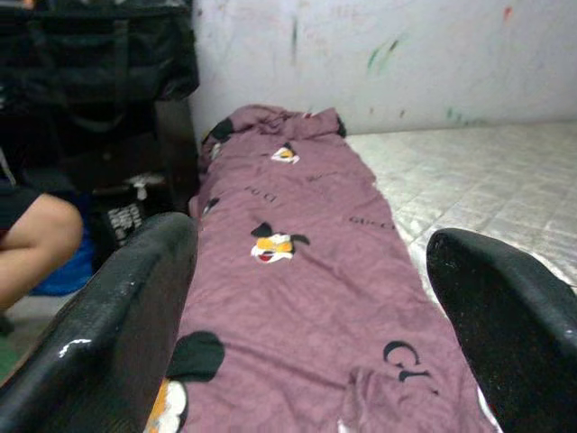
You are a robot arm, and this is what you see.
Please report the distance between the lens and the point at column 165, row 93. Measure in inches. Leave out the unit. 36.5
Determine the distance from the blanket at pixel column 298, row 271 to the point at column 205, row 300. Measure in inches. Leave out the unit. 6.5
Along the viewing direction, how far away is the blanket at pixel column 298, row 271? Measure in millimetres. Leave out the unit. 644
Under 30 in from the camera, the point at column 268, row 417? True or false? true
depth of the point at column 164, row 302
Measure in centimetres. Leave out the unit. 7.5
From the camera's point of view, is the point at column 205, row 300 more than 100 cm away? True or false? false
